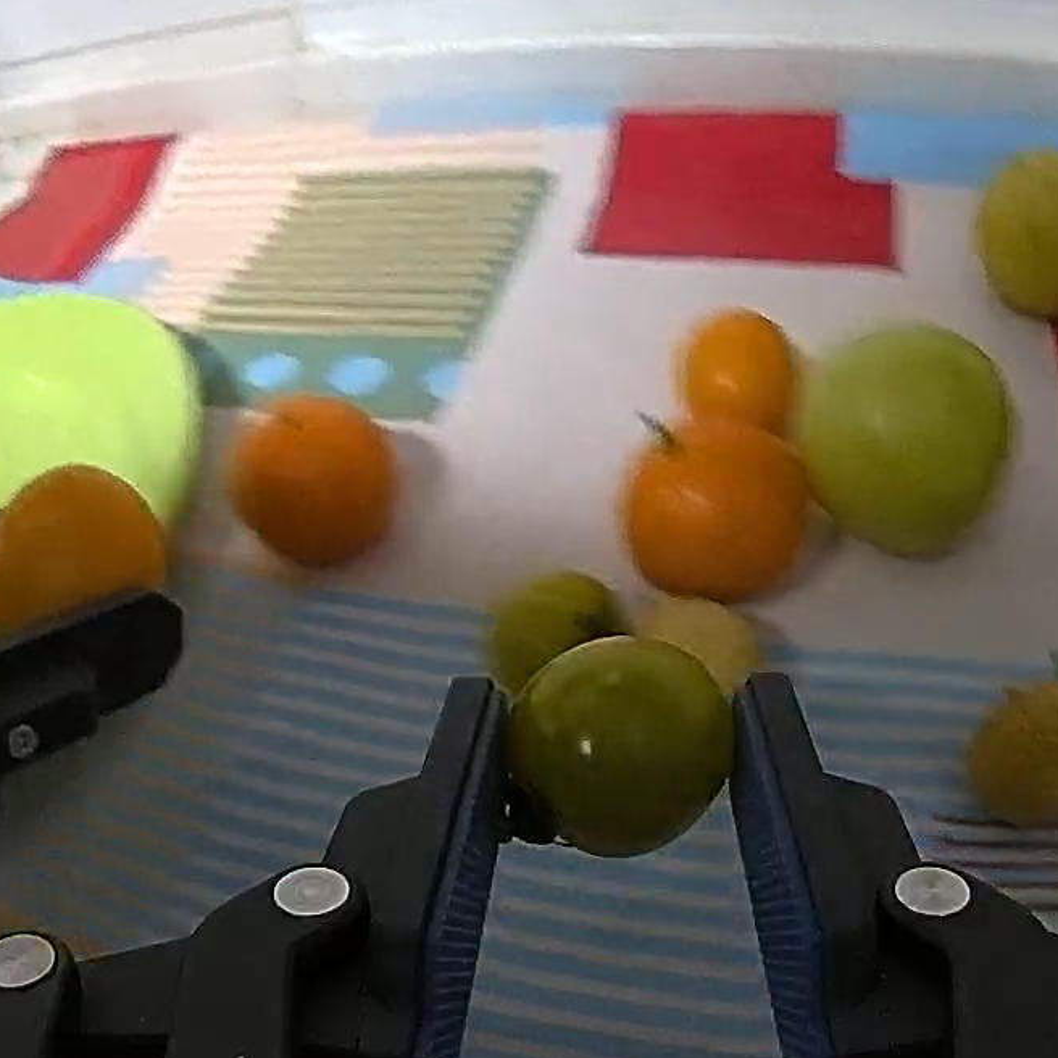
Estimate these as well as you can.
Which one's further back, the large green fruit seen at x=903, y=413 or the yellow fruit seen at x=1037, y=749?
large green fruit
Give me the depth of the small green fruit seen at x=563, y=610. Answer in inches.
7.5
The large green fruit seen at x=903, y=413 — how wide is it in reality in inches?
1.8
Please determine how far apart the large green fruit seen at x=903, y=413 and the small green fruit seen at x=563, y=610 are. Answer in inches.
3.1
